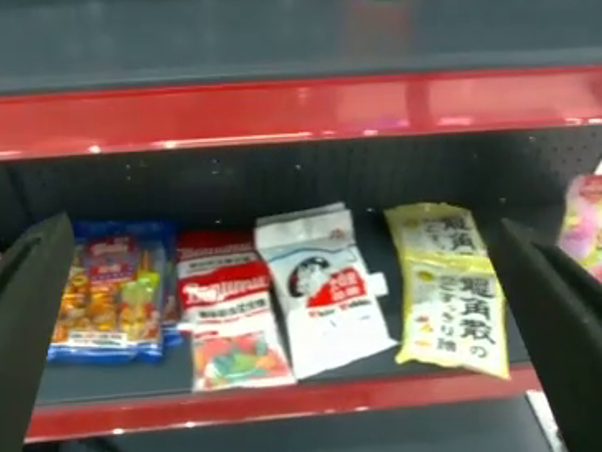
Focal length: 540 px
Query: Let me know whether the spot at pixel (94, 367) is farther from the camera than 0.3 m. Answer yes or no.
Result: yes
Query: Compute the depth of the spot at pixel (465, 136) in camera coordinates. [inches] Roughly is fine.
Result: About 32 in.
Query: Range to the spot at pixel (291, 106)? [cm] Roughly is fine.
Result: 37 cm.
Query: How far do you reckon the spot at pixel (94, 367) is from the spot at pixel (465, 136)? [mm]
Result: About 606 mm apart.
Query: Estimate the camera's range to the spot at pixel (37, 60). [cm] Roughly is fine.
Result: I'd estimate 37 cm.
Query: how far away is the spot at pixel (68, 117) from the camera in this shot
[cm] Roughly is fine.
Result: About 35 cm from the camera.
